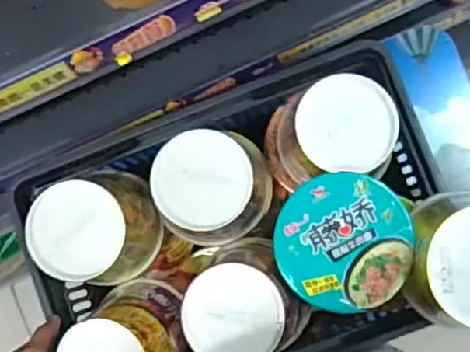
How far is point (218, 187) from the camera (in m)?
0.589
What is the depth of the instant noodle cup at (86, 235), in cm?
64.7
